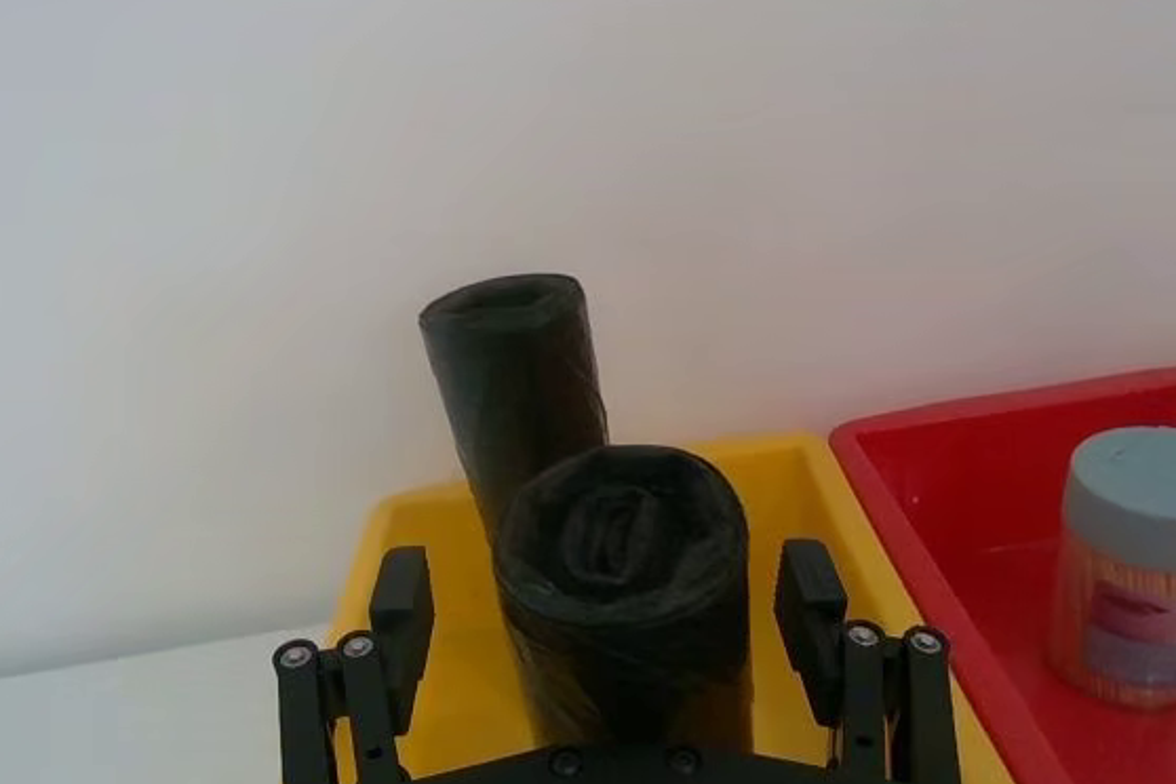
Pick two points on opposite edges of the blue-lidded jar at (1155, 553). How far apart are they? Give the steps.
Physical size ~ 9.6 cm
Edge pixels: (1142, 707), (1166, 426)
Size in the image = sqrt((1166 - 1142)**2 + (707 - 426)**2) = 282 px
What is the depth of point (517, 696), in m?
0.337
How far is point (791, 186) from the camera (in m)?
0.312
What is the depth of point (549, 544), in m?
0.134
